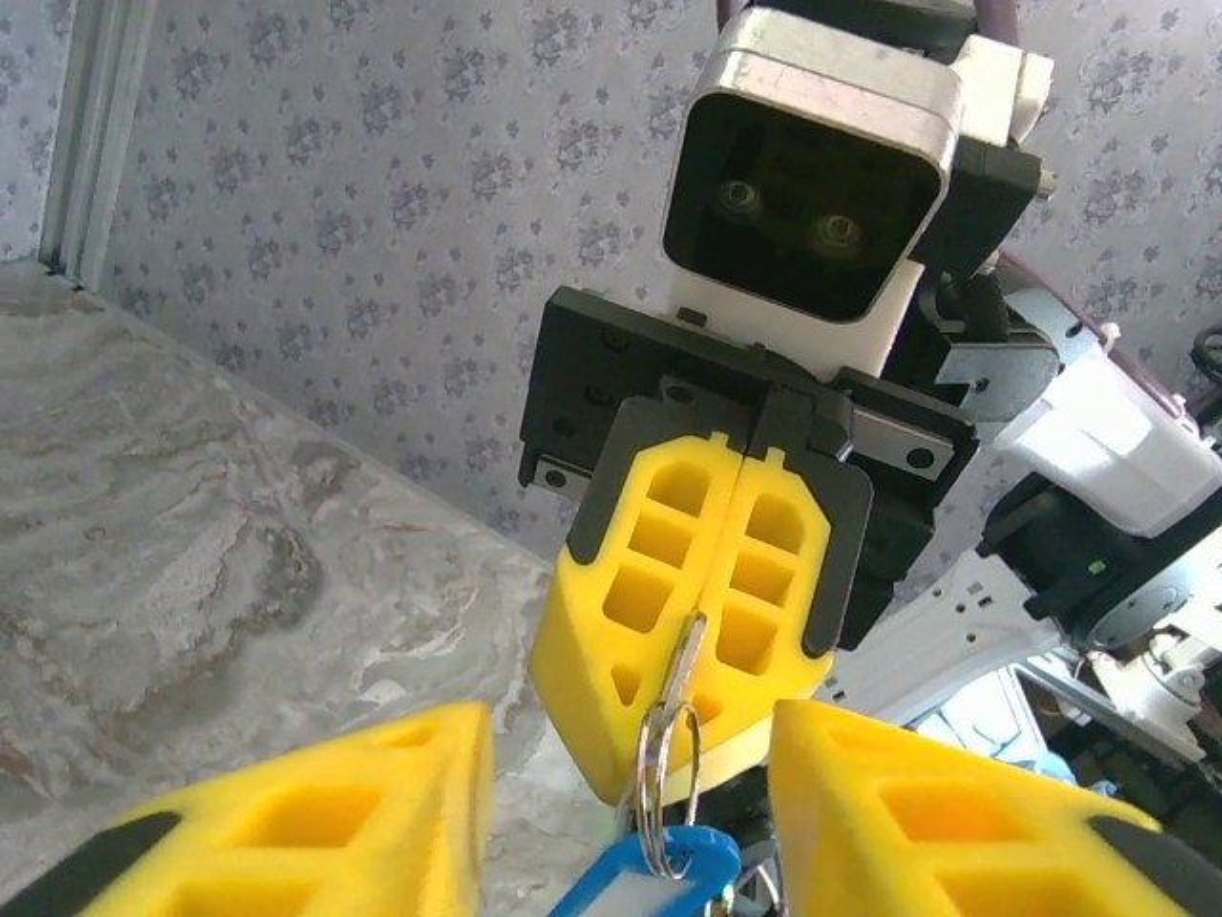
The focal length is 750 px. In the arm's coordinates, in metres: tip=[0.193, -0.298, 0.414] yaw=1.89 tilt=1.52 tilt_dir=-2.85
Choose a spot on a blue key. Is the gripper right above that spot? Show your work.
Blue key: pixel (659, 883)
Going straight down, the gripper lands: below the image
Gap right in the image ~ 0.020 m
Gap up in the image ~ 0.004 m
Image right, in the arm's axes = (cos(yaw), sin(yaw)) = (cos(1.89), sin(1.89)) = (-0.314, 0.949)
Image up, in the arm's axes = (-sin(yaw), cos(yaw)) = (-0.949, -0.314)
Move = gap right * image right + gap up * image up = 0.020 * (-0.314, 0.949) + 0.004 * (-0.949, -0.314) = (-0.010, 0.018) m
Target = tip + move = (0.193, -0.298) + (-0.010, 0.018) = (0.183, -0.280) m
Distance to move = sqrt((-0.010)**2 + 0.018**2) = 0.021 m
Lined up (within 0.02 m)? 0.021 >= 0.02, so no
